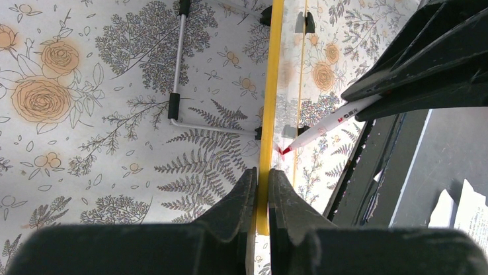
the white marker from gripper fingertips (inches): 3.2
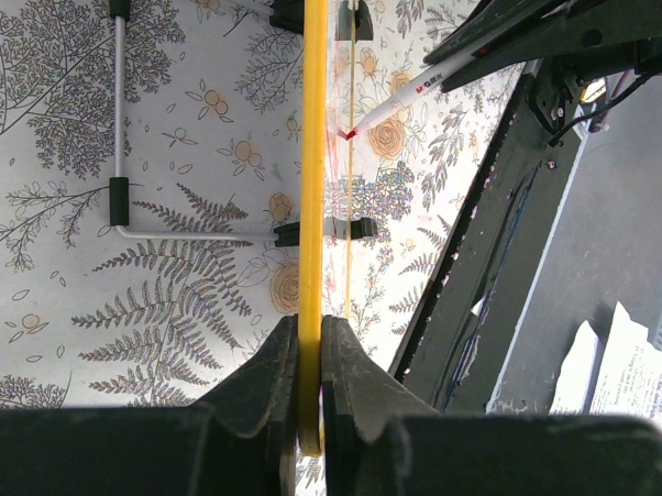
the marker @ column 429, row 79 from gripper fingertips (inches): 6.3
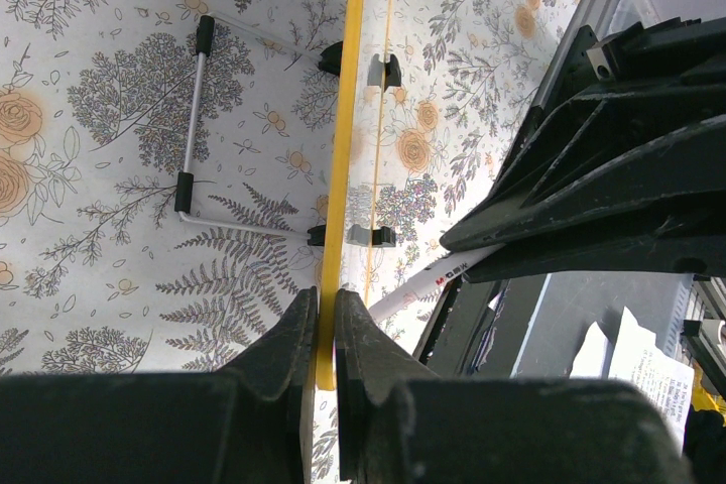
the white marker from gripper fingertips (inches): 2.3
